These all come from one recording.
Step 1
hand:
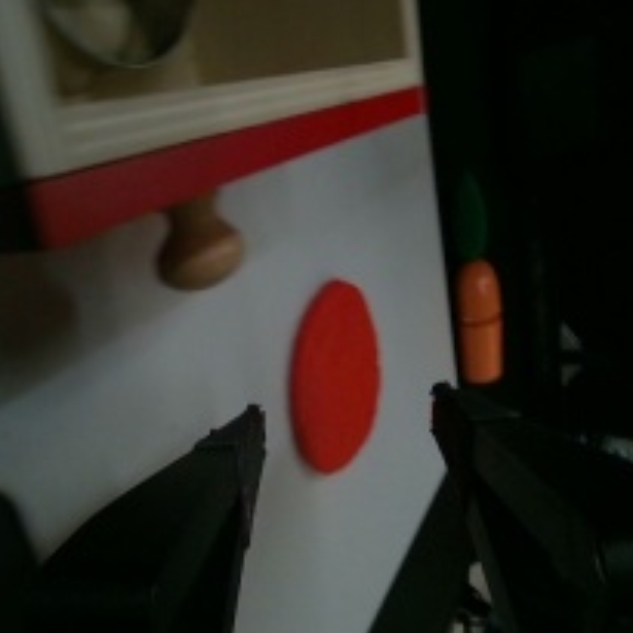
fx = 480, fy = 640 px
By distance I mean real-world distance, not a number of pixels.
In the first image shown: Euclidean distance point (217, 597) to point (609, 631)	79 millimeters
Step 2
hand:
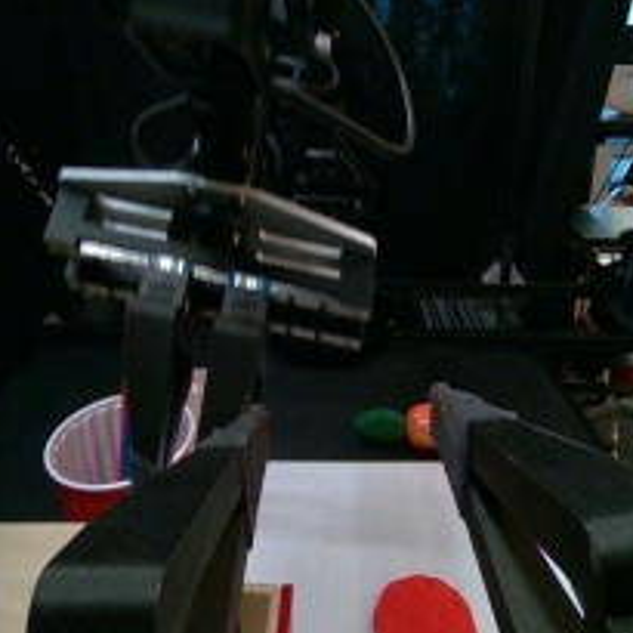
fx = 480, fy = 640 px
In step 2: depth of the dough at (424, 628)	373 millimeters
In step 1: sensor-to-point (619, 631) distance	67 millimeters
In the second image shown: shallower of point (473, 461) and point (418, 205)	point (473, 461)
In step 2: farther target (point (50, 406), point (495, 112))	point (495, 112)
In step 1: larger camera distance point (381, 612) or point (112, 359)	point (381, 612)
